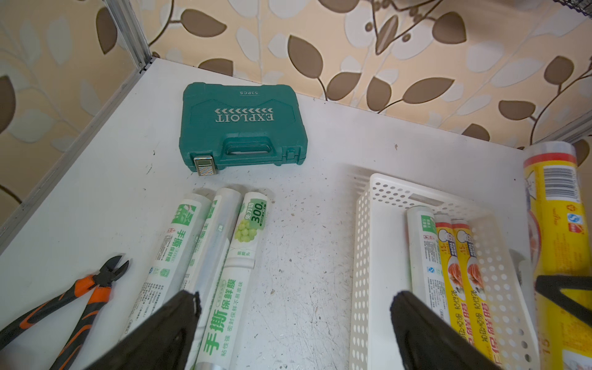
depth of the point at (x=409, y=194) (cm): 39.5
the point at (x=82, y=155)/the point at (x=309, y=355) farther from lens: point at (x=82, y=155)
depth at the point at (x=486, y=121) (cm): 59.6
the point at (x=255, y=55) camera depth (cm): 53.2
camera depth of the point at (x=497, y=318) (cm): 34.6
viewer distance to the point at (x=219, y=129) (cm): 39.9
